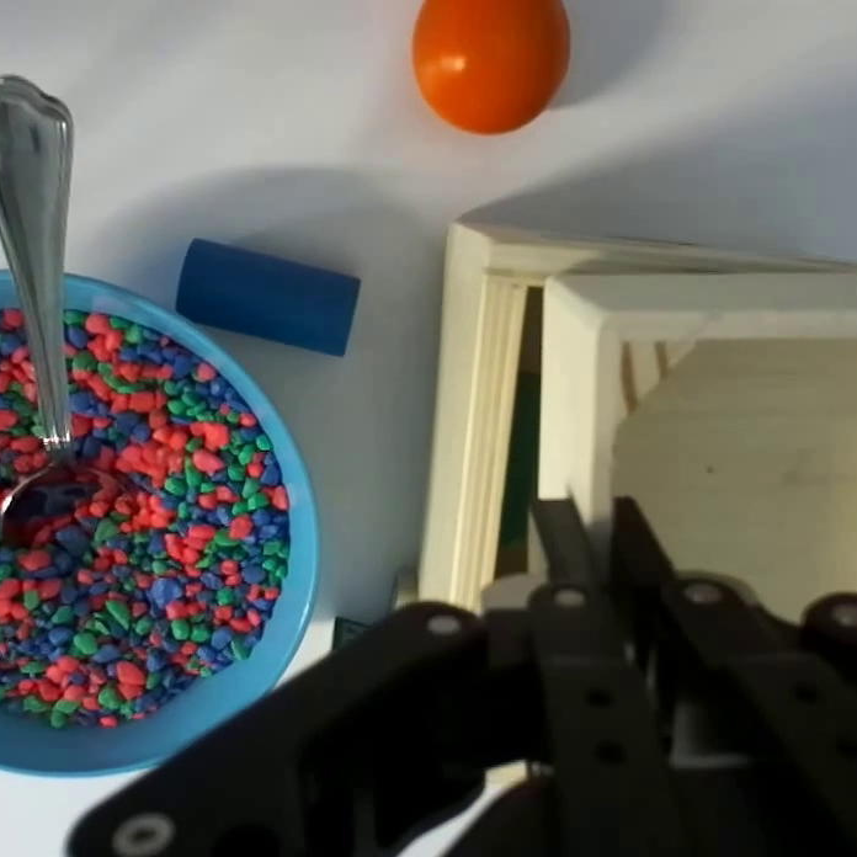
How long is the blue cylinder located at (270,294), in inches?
Around 2.4 in, longest side.

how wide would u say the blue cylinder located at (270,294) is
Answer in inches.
Just about 1.1 in.

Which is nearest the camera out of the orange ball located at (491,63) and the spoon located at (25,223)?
The spoon is closest.

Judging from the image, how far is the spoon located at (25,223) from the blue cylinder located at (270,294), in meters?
It's about 0.096 m.

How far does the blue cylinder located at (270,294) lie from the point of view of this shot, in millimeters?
312 mm, roughly.

